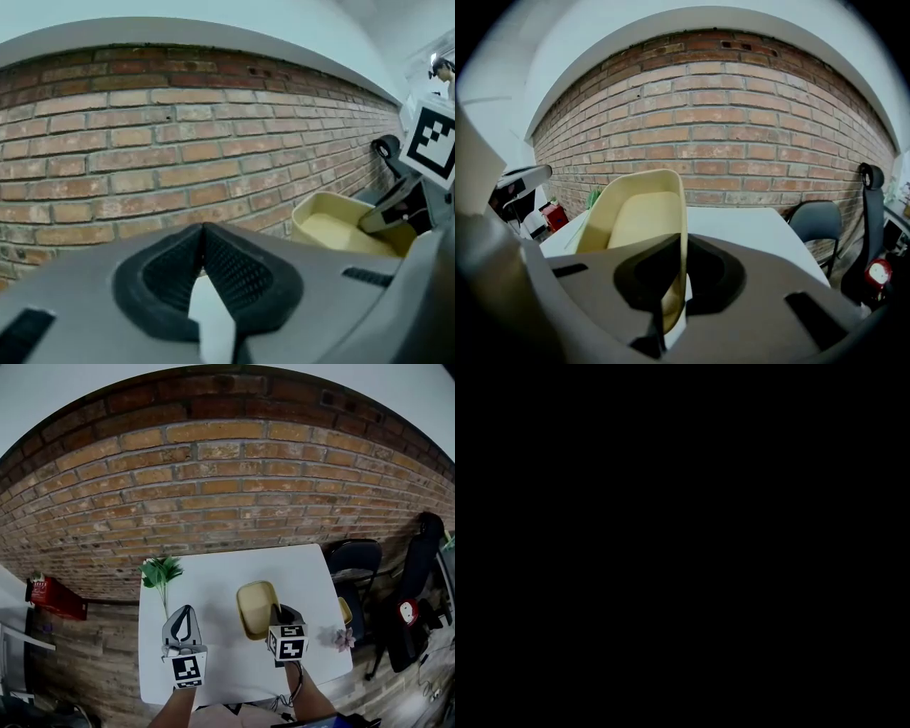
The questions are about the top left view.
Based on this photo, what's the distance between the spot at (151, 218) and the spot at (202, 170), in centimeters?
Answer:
18
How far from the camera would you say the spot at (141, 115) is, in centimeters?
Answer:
35
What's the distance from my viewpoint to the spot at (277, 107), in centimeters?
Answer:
55
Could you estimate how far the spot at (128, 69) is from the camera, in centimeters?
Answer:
32
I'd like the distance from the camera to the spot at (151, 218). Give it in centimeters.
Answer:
36
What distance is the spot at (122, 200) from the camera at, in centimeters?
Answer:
33
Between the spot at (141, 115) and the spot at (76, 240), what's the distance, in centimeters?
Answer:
36
